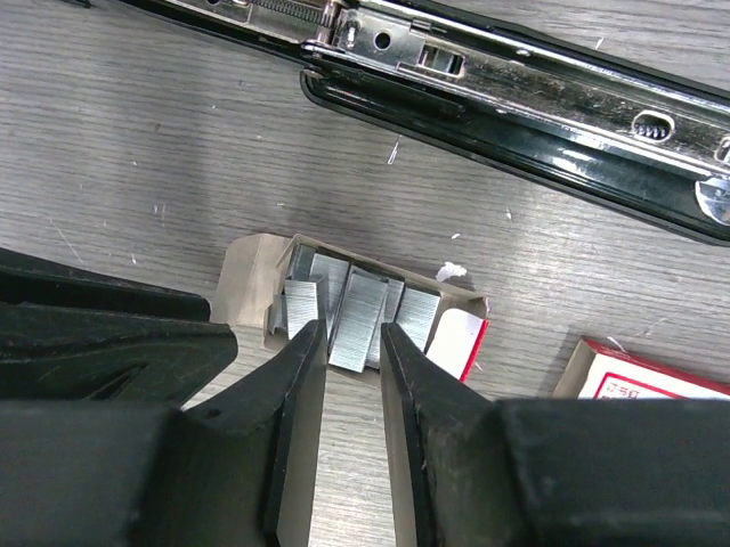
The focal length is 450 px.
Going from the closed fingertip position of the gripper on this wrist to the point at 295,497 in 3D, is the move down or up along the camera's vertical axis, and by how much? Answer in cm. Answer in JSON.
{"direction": "down", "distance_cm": 2.2}

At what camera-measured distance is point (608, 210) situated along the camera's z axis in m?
0.14

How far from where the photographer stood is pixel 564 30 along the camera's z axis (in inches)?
5.20

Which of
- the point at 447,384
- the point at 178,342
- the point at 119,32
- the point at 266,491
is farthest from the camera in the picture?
the point at 119,32

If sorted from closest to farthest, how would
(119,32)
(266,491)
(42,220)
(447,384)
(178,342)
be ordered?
(266,491), (447,384), (178,342), (119,32), (42,220)

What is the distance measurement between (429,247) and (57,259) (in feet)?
0.46

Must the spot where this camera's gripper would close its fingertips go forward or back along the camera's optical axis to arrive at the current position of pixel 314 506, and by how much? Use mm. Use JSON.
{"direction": "forward", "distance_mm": 41}

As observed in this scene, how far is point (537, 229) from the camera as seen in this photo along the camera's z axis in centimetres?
14.9

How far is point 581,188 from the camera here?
0.14m

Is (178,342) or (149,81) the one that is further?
(149,81)

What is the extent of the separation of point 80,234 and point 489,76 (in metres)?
0.15

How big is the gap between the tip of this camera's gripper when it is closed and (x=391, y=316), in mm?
15

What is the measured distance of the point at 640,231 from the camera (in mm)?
146

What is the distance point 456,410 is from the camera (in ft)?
0.25

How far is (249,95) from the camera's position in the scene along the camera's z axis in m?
0.15

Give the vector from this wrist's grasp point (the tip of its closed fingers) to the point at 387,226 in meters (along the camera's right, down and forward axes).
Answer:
(0.012, -0.036, 0.004)

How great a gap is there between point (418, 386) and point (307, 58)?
8.7 cm

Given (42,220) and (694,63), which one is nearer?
(694,63)

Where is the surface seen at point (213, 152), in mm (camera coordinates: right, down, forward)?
(-50, -43, 153)

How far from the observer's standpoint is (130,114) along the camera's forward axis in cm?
15.2

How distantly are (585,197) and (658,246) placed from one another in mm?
31

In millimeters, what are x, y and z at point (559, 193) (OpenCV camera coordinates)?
(65, -28, 145)

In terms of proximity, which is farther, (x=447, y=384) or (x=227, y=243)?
(x=227, y=243)

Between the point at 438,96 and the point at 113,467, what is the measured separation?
111 millimetres

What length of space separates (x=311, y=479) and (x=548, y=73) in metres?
0.12

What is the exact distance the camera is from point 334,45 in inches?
4.53

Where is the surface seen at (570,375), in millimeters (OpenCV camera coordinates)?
(75, 34, 157)
